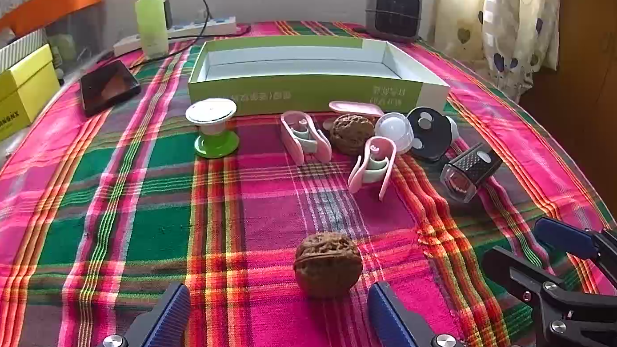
Question: Hey, how wide's the brown wrinkled walnut at (327, 261) (m)? Format: JSON
Answer: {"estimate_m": 0.029}

Question: The brown wrinkled walnut at (327, 261) or the green box at (327, 60): which one is nearer the camera? Format: JSON
Answer: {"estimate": "brown wrinkled walnut"}

Question: Length of the straight line joining the green box at (327, 60) and the brown wrinkled walnut at (327, 261) (m)? Format: JSON
Answer: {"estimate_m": 0.302}

